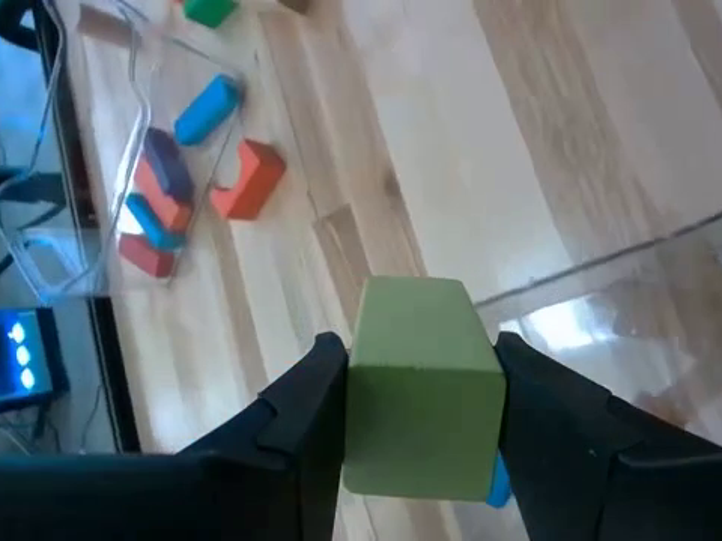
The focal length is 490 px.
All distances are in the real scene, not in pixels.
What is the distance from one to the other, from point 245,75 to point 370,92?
0.442 ft

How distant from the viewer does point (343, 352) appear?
0.09 metres

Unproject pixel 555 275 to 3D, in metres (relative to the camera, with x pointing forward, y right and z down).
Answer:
(0.271, 0.110, 0.003)

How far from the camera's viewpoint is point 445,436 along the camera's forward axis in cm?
9.0

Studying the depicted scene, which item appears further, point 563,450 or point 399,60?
point 399,60

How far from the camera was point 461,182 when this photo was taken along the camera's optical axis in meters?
0.30

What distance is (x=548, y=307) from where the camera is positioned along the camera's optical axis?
0.28m

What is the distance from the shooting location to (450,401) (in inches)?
3.47

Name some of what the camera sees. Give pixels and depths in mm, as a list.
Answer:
- light green block (421, 374): 87 mm

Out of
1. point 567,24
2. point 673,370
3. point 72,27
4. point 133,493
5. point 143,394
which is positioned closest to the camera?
point 133,493

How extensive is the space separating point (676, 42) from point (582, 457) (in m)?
0.25

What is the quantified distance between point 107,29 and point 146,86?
107mm

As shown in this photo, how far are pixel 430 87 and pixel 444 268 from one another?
0.383 feet

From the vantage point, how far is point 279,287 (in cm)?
40.2

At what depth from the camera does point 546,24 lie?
270mm

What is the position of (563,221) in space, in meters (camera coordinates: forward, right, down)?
(0.268, 0.112, -0.027)

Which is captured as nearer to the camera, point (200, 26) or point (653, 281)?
point (653, 281)

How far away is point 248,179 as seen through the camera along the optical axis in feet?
1.26
